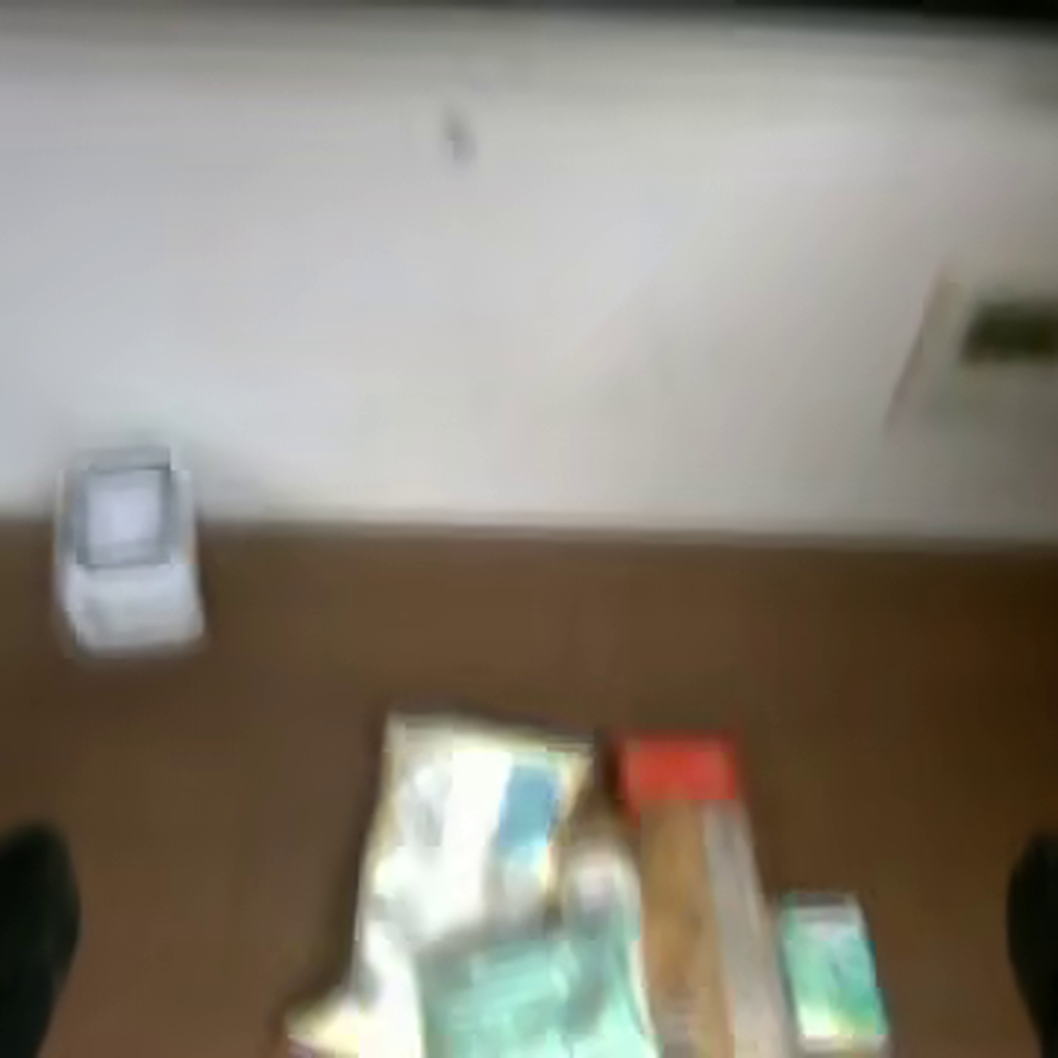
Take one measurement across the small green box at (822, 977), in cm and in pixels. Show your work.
Real size ≈ 5.0 cm
Opposite edges: (787, 984), (874, 968)
Size in the image = √((874 - 787)² + (984 - 968)²) = 88 px
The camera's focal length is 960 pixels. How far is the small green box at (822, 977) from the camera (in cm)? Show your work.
Depth = focal length · real size / size in the image = 960 · 5.0 / 88 = 54.5 cm
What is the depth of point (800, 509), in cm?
82.3
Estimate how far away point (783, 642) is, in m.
0.761
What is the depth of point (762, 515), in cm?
82.7
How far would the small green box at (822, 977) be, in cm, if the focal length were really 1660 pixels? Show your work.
Depth = focal length · real size / size in the image = 1660 · 5.0 / 88 = 94.3 cm
